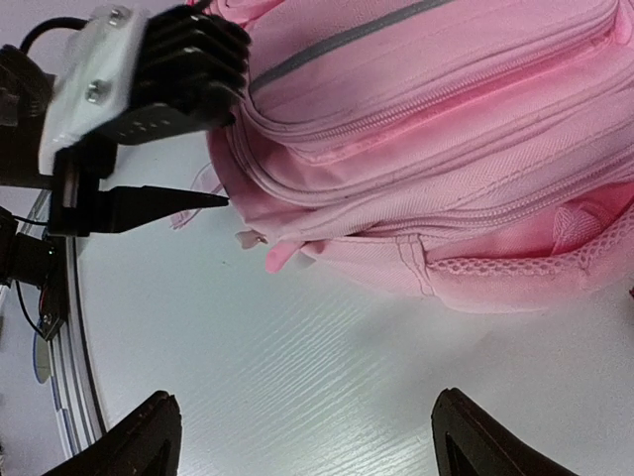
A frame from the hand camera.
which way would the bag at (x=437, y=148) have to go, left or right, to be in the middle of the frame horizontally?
left
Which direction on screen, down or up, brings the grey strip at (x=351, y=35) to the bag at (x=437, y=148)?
down
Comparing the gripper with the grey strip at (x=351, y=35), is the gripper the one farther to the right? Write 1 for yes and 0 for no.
0
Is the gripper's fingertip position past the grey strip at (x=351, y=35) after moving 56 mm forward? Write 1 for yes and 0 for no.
0
